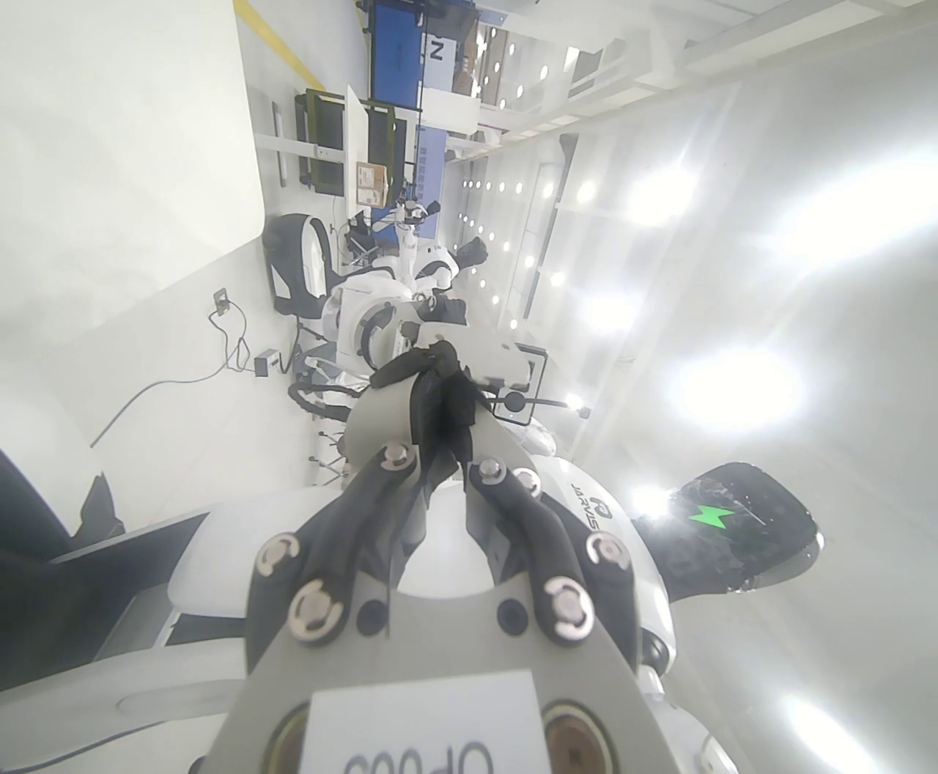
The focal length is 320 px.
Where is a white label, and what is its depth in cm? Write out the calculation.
Position in the image: (477, 724)
Endpoints: (308, 722), (541, 722)
Size in the image = 541 - 308 = 233 px
Real size ≈ 3.5 cm
Distance from the camera = focal length · real size / size in the image = 320 · 3.5 / 233 = 4.8 cm
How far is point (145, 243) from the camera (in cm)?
33.4
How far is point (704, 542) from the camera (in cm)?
49.0
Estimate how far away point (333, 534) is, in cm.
7.3
